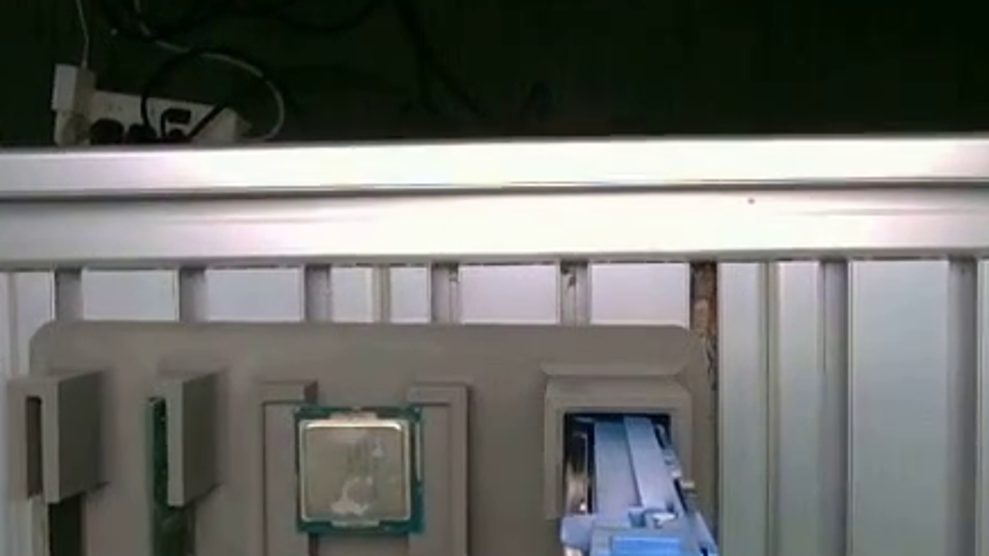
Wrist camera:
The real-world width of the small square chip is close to 4 centimetres.
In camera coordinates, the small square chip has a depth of 26 centimetres.
